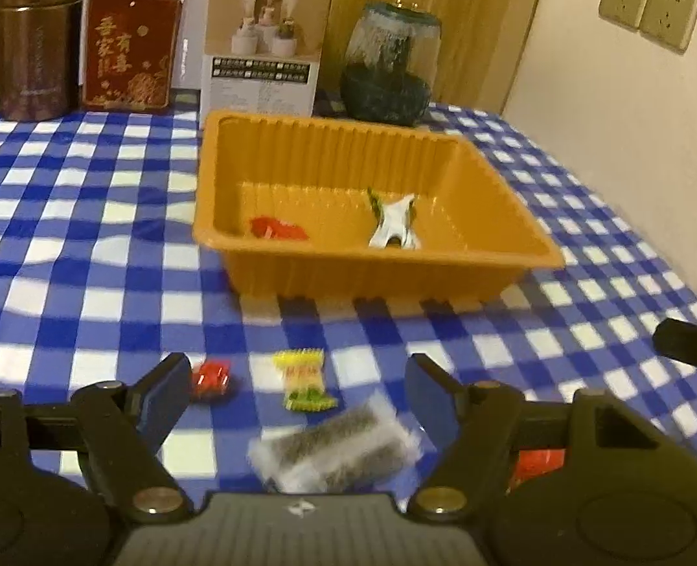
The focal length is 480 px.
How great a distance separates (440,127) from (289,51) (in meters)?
0.284

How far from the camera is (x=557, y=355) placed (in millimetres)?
366

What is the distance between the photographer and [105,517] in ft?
0.175

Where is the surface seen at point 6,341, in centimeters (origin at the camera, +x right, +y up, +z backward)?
(-21.2, -4.2, -24.7)

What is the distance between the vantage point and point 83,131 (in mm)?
459

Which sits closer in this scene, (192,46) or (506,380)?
(506,380)

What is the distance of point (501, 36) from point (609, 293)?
0.497m

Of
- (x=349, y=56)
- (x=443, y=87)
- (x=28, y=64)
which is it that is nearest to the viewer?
(x=28, y=64)

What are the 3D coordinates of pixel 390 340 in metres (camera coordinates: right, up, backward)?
(0.030, -0.041, -0.342)

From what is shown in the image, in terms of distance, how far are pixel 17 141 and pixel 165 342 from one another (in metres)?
0.327

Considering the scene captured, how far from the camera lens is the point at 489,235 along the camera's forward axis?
43.1 cm

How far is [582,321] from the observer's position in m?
0.408

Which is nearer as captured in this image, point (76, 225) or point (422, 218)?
point (76, 225)

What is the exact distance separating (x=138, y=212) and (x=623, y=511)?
0.401m

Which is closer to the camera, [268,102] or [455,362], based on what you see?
[455,362]

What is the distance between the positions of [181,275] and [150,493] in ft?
0.974

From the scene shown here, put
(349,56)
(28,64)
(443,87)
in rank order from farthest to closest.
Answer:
(443,87) > (349,56) > (28,64)

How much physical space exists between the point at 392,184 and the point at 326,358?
241 mm

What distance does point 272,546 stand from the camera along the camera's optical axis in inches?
2.11

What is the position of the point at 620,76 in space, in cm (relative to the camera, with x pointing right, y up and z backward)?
(40.1, 28.5, -57.0)

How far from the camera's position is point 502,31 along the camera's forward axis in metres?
0.709

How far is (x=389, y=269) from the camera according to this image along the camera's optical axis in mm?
332

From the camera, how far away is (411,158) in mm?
486
